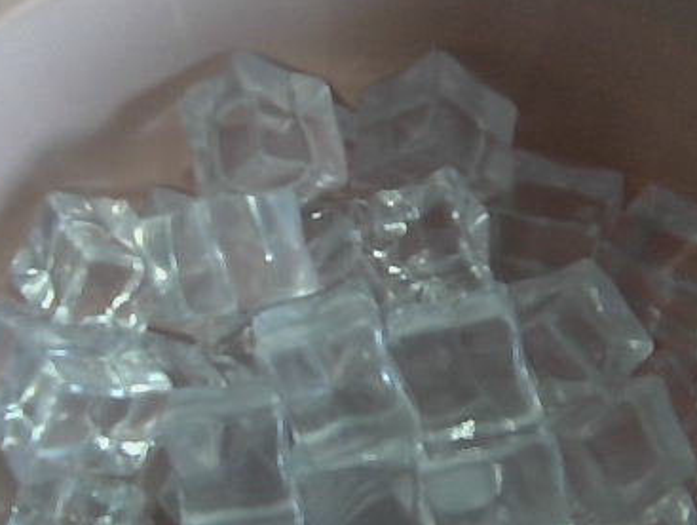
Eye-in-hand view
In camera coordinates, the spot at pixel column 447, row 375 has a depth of 15.3 cm.
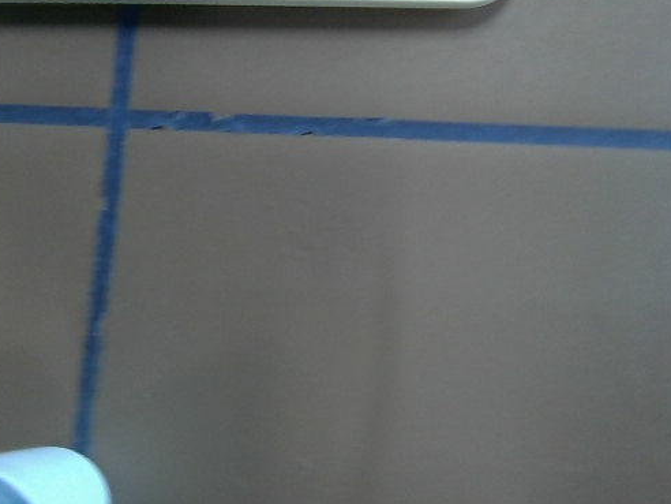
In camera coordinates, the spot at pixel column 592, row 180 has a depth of 32.8 cm.
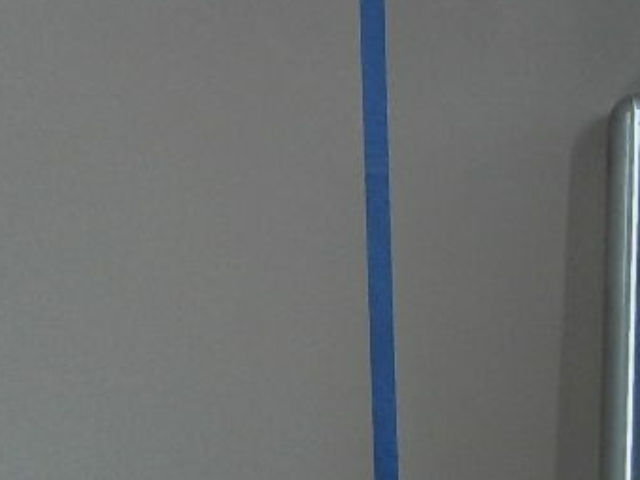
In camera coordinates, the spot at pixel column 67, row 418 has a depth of 35.9 cm.
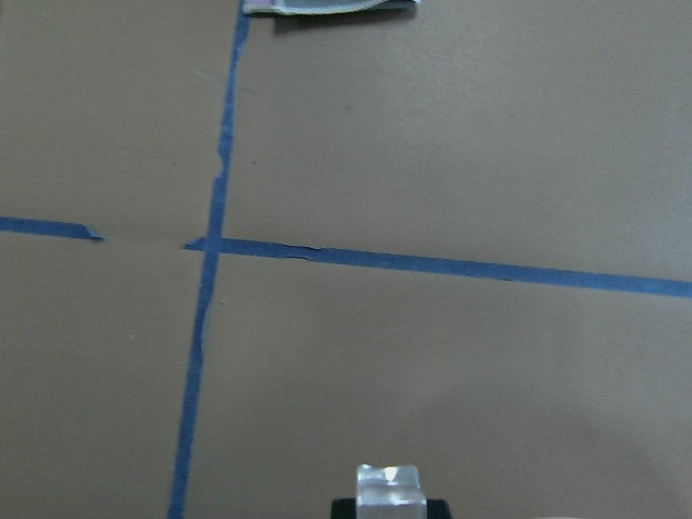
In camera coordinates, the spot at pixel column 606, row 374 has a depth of 31.3 cm.
